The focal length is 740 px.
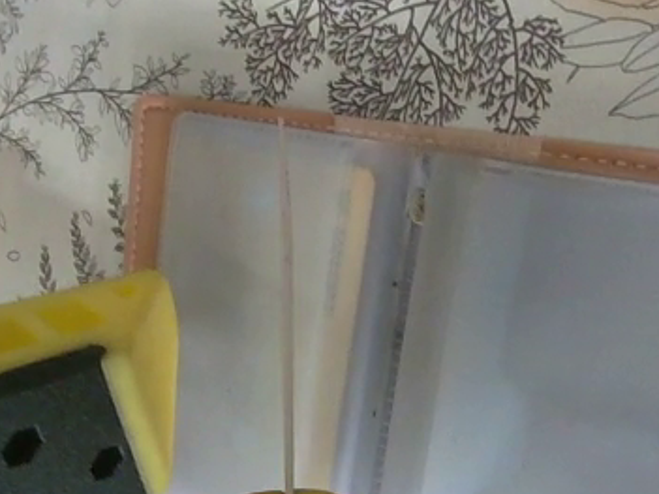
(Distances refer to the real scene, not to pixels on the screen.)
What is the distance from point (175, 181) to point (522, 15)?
91 millimetres

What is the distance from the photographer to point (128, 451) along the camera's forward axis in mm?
117

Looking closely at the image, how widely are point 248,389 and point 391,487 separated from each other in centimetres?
4.1

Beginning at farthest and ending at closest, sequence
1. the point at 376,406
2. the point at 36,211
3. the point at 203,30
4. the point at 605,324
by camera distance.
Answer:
the point at 36,211 > the point at 203,30 > the point at 376,406 > the point at 605,324

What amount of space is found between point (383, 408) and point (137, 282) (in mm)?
57

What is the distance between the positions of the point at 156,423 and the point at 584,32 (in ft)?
0.32

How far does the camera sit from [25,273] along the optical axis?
0.726 ft

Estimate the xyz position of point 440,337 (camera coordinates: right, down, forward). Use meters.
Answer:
(0.022, 0.018, 0.146)

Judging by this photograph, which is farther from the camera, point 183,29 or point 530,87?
point 183,29

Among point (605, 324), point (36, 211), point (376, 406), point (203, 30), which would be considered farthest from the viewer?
point (36, 211)

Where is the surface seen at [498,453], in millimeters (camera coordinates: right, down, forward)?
(32, 39, 140)

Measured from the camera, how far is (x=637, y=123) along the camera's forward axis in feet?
0.41

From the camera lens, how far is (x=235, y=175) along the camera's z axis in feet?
0.56

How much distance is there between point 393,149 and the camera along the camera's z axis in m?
0.15

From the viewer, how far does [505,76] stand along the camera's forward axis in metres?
0.14

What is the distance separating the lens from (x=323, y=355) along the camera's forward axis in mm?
161

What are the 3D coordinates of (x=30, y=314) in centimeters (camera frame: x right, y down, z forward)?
(-4.9, 1.1, 11.7)

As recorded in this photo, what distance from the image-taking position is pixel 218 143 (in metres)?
0.17

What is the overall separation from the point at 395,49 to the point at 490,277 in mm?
49

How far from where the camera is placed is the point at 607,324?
0.13 metres

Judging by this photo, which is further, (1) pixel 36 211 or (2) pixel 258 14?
(1) pixel 36 211

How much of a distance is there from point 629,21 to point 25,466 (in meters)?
0.12

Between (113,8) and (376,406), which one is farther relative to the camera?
(113,8)
